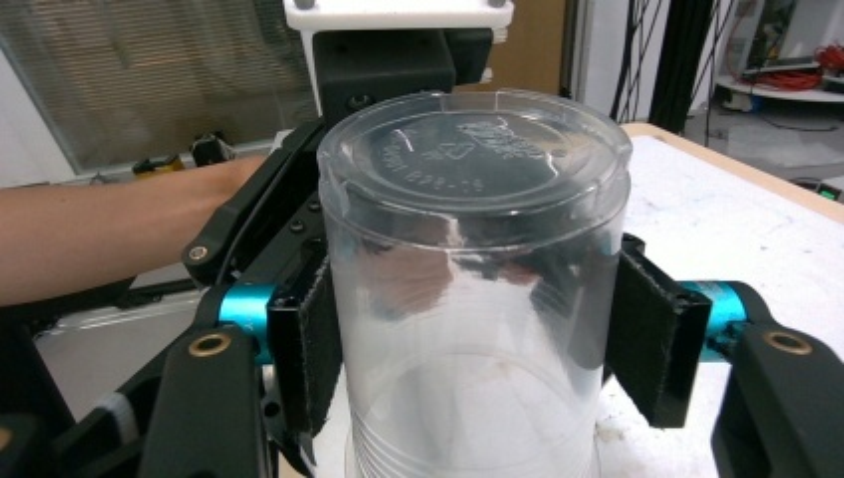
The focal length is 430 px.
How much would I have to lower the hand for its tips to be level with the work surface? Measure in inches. 6.6 inches
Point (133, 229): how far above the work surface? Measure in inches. 4.3 inches
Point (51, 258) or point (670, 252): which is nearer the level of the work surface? Point (670, 252)
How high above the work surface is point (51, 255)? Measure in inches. 4.0 inches
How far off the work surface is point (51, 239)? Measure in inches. 4.4 inches
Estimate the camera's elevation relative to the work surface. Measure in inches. 9.3 inches
